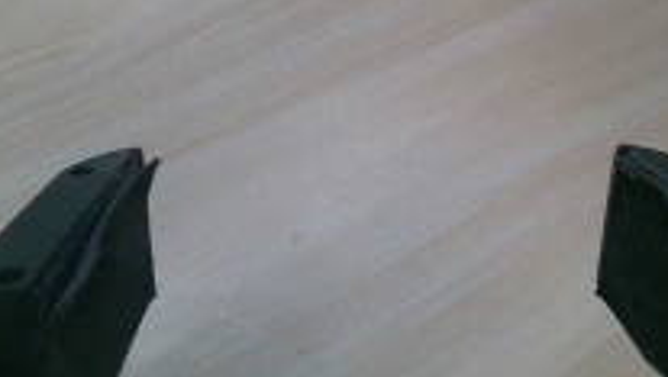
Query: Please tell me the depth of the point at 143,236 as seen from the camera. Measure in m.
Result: Roughly 0.100 m.
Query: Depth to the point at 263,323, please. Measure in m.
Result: 0.145 m.
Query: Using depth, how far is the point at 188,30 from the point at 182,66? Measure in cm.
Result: I get 1.1 cm.
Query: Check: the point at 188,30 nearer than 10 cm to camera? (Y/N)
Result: N
